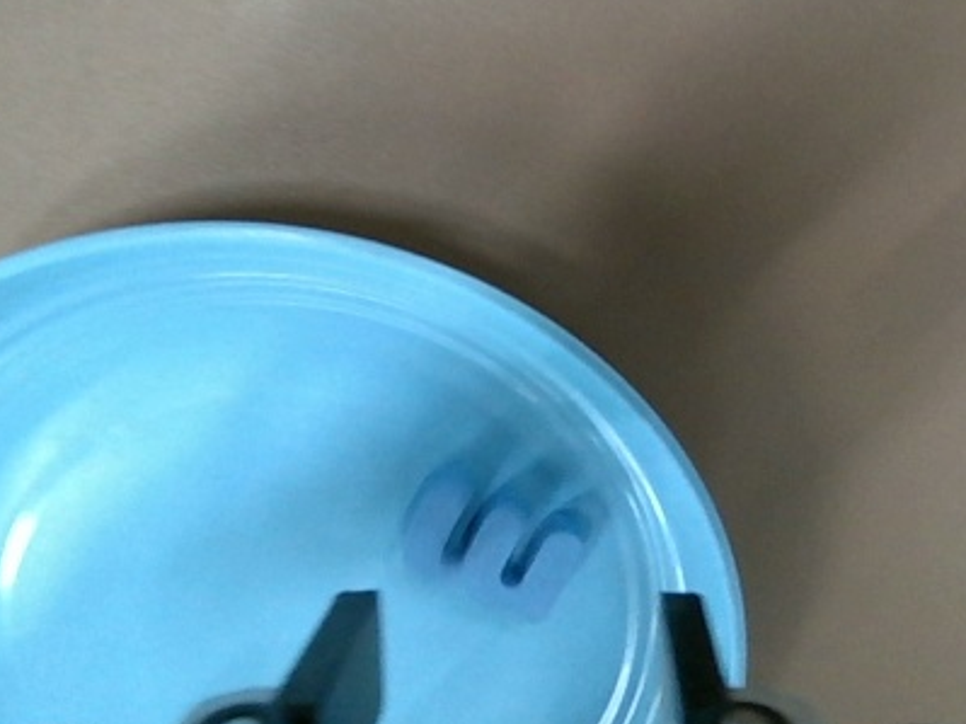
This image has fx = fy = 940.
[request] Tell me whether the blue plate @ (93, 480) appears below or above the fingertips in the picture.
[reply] Above.
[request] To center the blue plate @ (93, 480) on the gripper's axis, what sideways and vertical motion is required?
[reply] 0.088 m left, 0.020 m up.
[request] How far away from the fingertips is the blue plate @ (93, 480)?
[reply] About 0.095 m.
